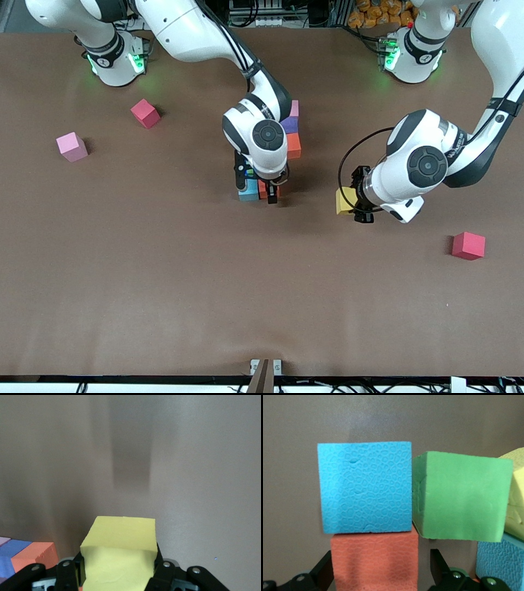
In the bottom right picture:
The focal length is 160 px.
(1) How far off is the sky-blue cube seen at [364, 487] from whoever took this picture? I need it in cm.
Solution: 10.2 cm.
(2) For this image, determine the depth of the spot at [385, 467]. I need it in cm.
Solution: 10.1 cm.
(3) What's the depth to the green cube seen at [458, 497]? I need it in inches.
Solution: 4.2 in.
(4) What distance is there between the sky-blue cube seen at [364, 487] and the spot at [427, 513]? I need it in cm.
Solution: 4.6 cm.
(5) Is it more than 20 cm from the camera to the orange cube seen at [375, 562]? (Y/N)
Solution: N.
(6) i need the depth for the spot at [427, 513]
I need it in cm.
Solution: 10.8 cm.
